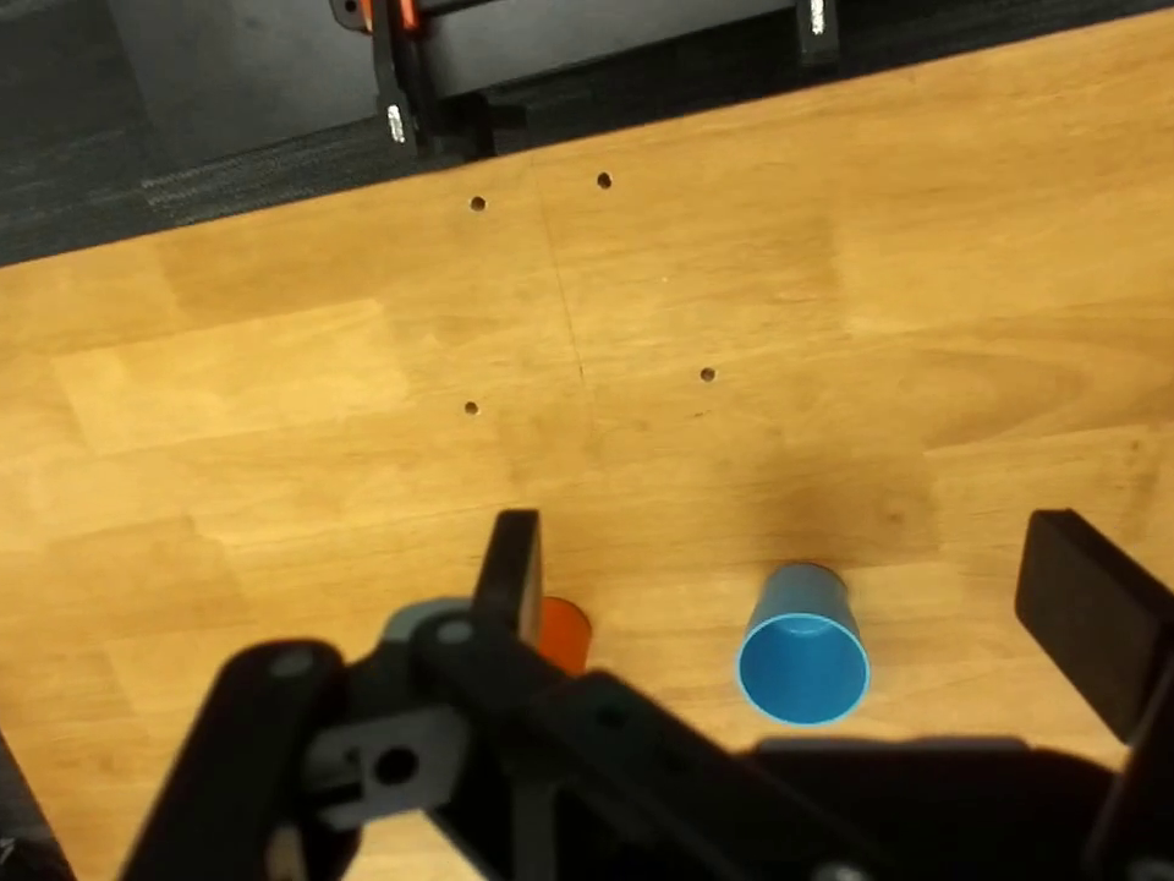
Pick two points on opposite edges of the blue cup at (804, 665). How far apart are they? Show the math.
True size ≈ 10.1 cm
Opposite edges: (782, 723), (839, 575)
Size in the image = √((839 - 782)² + (723 - 575)²) = 159 px
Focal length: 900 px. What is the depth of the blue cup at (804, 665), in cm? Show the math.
Depth = focal length × true size / size in the image = 900 × 10.1 / 159 = 57.2 cm
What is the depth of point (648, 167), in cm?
52.1
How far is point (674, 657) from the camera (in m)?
0.64
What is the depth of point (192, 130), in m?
0.57
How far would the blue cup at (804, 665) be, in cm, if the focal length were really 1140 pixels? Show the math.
Depth = focal length × true size / size in the image = 1140 × 10.1 / 159 = 72.4 cm
